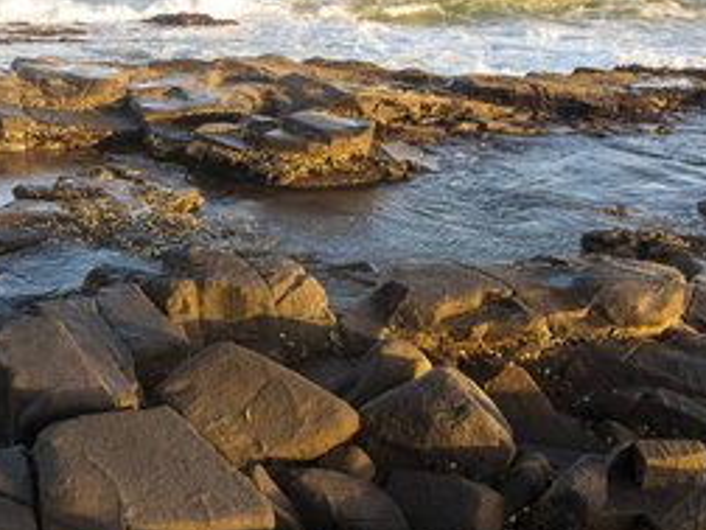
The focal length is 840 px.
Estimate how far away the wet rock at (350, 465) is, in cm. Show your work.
Edge pixels: (318, 459), (376, 478)
Real span ≈ 29.4 cm
Span in the image = √((376 - 318)² + (478 - 459)²) = 61 px
Distance = focal length × real span / span in the image = 840 × 29.4 / 61 = 404.9 cm
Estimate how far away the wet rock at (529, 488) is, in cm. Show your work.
Edge pixels: (550, 459), (505, 515)
Real span ≈ 34.0 cm
Span in the image = √((550 - 505)² + (515 - 459)²) = 72 px
Distance = focal length × real span / span in the image = 840 × 34.0 / 72 = 396.7 cm
